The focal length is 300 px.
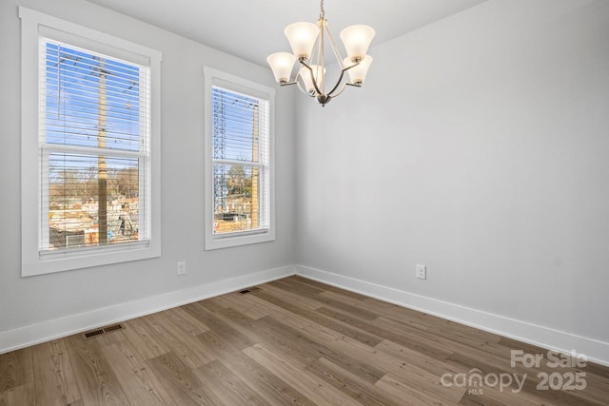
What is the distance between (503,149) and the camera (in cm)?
239

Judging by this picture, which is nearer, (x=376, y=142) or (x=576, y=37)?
(x=576, y=37)

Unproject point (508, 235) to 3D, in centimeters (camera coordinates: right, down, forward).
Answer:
(163, 26, 240)

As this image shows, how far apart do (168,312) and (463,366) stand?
2504 millimetres

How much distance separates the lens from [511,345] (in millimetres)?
2248

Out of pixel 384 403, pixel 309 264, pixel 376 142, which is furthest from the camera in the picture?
pixel 309 264

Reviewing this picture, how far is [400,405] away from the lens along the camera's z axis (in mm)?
1608

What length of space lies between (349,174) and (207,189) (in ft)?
5.26

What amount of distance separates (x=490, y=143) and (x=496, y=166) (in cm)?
20

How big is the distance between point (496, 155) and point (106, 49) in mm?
3390

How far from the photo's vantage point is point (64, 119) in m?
2.40

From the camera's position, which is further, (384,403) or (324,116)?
(324,116)

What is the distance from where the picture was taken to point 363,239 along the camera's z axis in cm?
337

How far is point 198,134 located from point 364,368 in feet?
8.73

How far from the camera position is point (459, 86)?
263 cm

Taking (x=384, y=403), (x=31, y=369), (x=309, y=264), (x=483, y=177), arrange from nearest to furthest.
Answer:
(x=384, y=403), (x=31, y=369), (x=483, y=177), (x=309, y=264)

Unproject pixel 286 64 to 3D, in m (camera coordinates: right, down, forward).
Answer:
(-0.11, -0.88, 1.90)

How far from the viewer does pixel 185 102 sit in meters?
3.08

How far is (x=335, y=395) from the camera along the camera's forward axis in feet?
5.55

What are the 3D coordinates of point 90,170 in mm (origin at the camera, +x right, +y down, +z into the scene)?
(-1816, -275, 2553)

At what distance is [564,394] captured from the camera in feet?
5.67

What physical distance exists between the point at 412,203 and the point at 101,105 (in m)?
2.96

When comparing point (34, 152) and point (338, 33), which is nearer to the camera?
point (34, 152)
